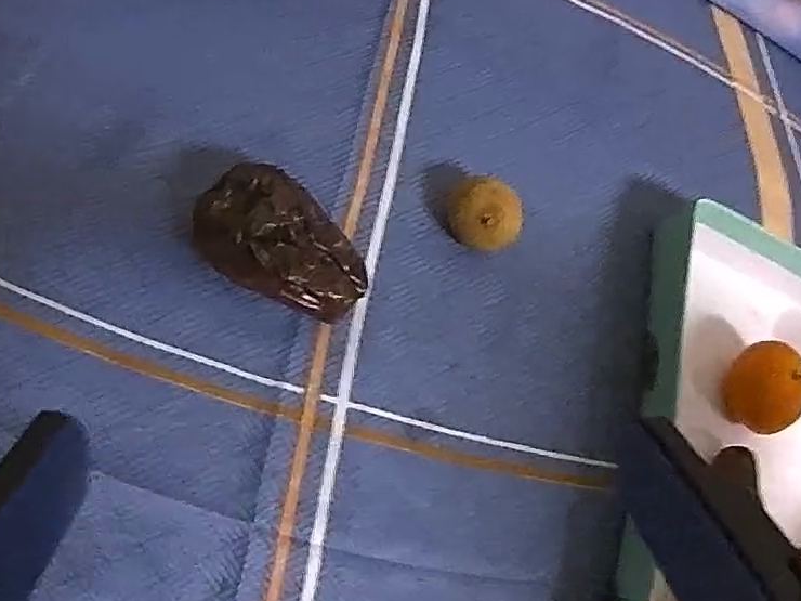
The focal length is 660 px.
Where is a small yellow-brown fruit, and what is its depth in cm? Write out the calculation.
Position in the image: (486, 213)
Edge pixels: (447, 214), (522, 214)
Size in pixels = 522 - 447 = 75 px
Actual size ~ 2.6 cm
Depth = focal length * actual size / size in pixels = 660 * 2.6 / 75 = 22.9 cm
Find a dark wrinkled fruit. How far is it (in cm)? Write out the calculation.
Position in the image: (278, 246)
Edge pixels: (211, 185), (350, 311)
Size in pixels = sqrt((350 - 211)**2 + (311 - 185)**2) = 188 px
Actual size ~ 5.4 cm
Depth = focal length * actual size / size in pixels = 660 * 5.4 / 188 = 19.0 cm
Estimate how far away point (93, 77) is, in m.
0.214
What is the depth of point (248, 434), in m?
0.183
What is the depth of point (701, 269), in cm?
25.8
